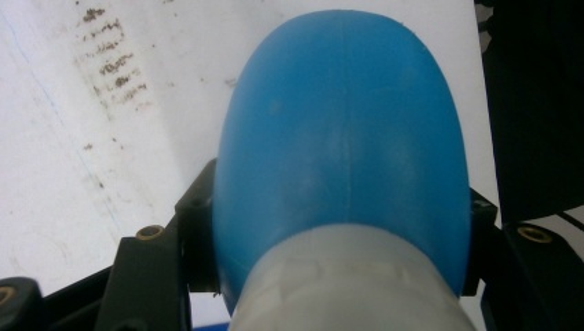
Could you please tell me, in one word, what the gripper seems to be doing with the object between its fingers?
Grasping
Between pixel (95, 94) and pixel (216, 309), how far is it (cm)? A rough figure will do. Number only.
20
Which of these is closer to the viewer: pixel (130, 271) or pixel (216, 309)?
pixel (130, 271)
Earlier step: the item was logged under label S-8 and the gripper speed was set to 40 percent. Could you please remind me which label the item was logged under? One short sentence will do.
The item was logged under label S-8.
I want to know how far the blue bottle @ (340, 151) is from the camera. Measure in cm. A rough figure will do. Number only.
6
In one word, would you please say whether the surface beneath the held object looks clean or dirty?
Dirty
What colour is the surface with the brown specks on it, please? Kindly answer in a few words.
White or pale grey
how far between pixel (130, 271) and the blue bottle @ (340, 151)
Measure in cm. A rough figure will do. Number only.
5
